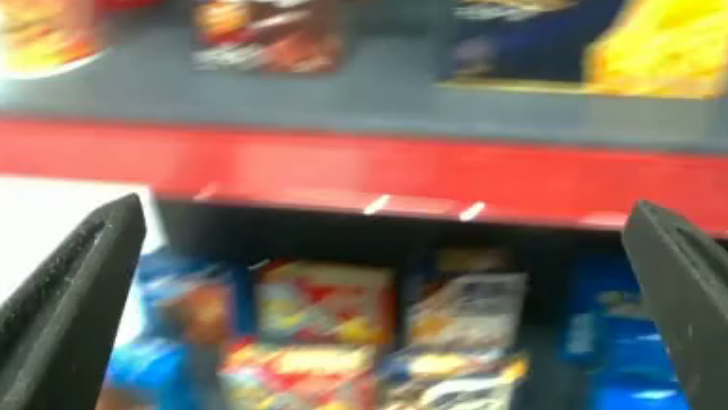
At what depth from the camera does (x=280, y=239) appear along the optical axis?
0.69m

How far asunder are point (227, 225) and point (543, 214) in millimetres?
413

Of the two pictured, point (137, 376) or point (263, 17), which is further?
point (137, 376)

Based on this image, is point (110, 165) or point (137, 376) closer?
point (110, 165)

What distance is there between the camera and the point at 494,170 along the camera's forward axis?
351 mm

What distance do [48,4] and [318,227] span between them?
35.6 cm

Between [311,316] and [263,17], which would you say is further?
[311,316]

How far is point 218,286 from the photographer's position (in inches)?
25.20

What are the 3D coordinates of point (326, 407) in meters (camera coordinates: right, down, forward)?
(-0.039, 0.210, 0.636)

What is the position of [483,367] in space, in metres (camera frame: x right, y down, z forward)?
(0.100, 0.138, 0.528)

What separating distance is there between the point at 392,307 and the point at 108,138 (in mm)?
392

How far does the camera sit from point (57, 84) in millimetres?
410

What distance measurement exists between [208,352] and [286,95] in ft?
1.37

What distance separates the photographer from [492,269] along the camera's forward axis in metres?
0.62

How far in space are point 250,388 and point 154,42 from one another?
359 mm

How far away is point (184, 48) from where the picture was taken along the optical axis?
0.44m

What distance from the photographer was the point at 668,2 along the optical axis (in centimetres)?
35.6

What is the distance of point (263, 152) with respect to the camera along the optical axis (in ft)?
1.17

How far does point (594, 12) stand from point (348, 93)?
14.5 centimetres

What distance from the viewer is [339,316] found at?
67.7 cm

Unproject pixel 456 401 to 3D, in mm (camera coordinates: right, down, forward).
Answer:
(80, 171, 537)
